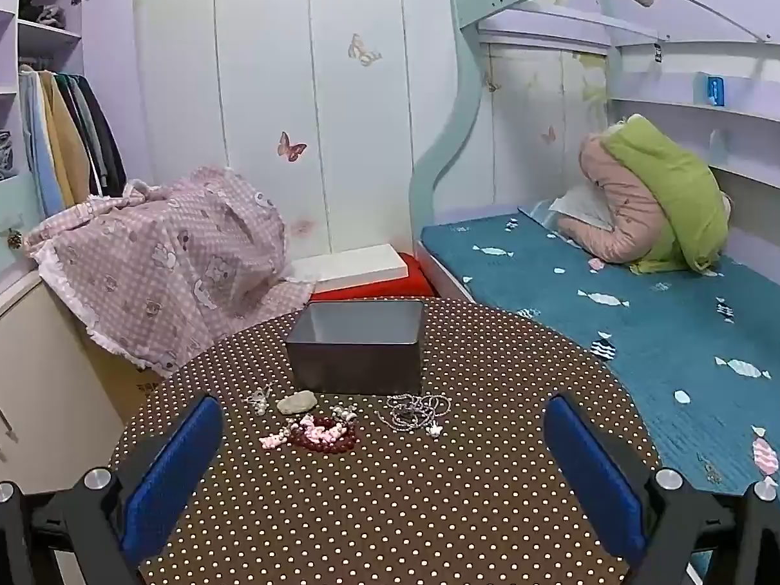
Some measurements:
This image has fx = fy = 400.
camera frame: the location of the grey box seen at [342, 346] relative to the jewelry seen at [413, 412], as left/right, up/down, forward/back distances?
(A) left: 72 millimeters; down: 68 millimeters; forward: 8 millimeters (B) left: 72 millimeters; up: 68 millimeters; forward: 8 millimeters (C) right: 72 millimeters; down: 68 millimeters; forward: 8 millimeters (D) right: 72 millimeters; up: 68 millimeters; forward: 8 millimeters

B

From the pink checked cloth seen at [166, 270], in which camera directions and by how much does the grey box seen at [342, 346] lie? Left/right, up/down, forward/back please.
(A) right: 503 millimeters; up: 98 millimeters; back: 496 millimeters (B) right: 503 millimeters; down: 98 millimeters; back: 496 millimeters (C) left: 503 millimeters; up: 98 millimeters; back: 496 millimeters (D) left: 503 millimeters; down: 98 millimeters; back: 496 millimeters

B

Is the width of the grey box seen at [342, 346] shorter than 100 millimeters?
(A) Yes (B) No

B

